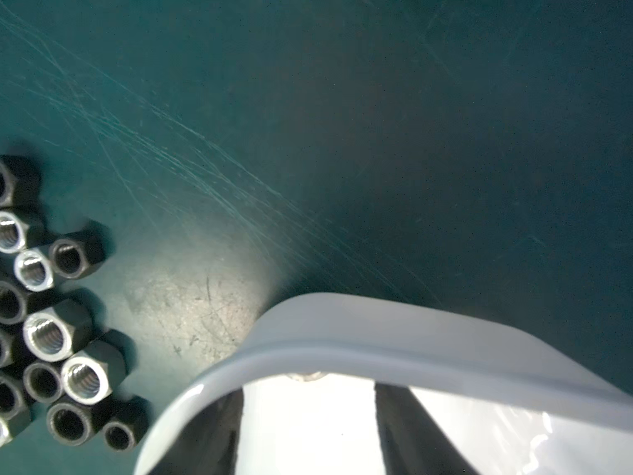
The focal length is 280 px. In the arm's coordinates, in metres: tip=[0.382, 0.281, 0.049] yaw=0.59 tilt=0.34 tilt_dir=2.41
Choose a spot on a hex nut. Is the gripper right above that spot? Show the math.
Hex nut: pixel (57, 330)
Going straight down, the gripper lands at: (308, 348)
Error right in the picture ≈ -0.120 m
Error up in the picture ≈ 0.006 m
Picture right, in the arm's axes = (cos(yaw), sin(yaw)) = (cos(0.59), sin(0.59)) = (0.831, 0.556)
Picture up, in the arm's axes = (-sin(yaw), cos(yaw)) = (-0.556, 0.831)
Move = error right · picture right + error up · picture up = -0.120 · (0.831, 0.556) + 0.006 · (-0.556, 0.831) = (-0.103, -0.062) m
Target = tip + move = (0.382, 0.281) + (-0.103, -0.062) = (0.279, 0.219) m
Distance to move = √((-0.103)² + (-0.062)²) = 0.120 m
Lined up (within 0.02 m)? 0.120 ≥ 0.02, so no
